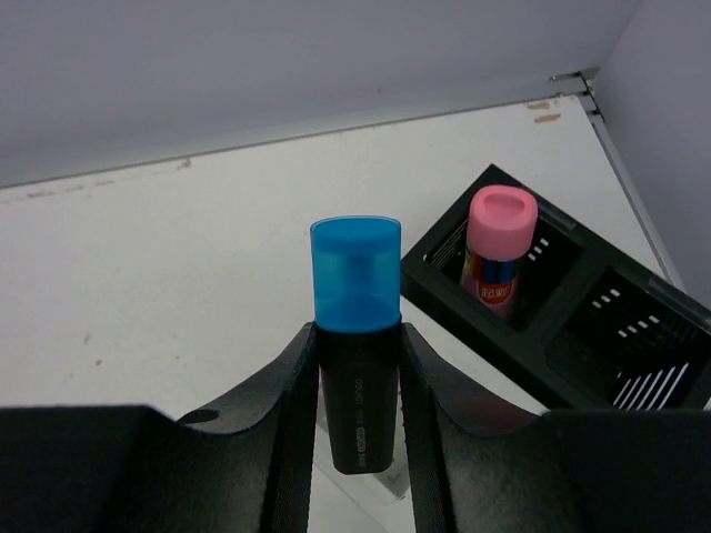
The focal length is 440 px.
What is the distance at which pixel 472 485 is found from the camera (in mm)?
31

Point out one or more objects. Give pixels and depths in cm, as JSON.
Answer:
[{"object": "highlighter", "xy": [356, 272], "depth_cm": 12.6}, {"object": "stubby pink cylinder", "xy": [501, 247], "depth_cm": 27.6}, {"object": "black box", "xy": [589, 339], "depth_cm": 35.4}]

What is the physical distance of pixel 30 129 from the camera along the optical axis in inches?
17.56

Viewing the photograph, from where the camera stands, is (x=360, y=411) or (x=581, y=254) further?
(x=581, y=254)

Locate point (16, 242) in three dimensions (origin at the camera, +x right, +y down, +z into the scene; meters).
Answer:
(-0.349, -0.031, 0.432)

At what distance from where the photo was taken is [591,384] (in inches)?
14.04

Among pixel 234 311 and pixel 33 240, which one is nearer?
pixel 234 311

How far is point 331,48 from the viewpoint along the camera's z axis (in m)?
0.429

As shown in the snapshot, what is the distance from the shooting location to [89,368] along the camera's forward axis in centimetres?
38.5

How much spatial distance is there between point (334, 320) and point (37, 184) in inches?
19.06

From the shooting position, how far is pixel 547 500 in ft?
0.100

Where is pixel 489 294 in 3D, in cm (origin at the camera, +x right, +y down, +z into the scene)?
(8.9, 1.5, 31.1)

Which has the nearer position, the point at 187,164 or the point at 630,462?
the point at 630,462

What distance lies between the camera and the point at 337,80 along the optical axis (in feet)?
1.533

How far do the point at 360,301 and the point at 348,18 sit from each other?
368mm

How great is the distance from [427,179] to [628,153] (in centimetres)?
24.3

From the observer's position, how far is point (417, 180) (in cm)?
45.6

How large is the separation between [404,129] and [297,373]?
1.400 feet
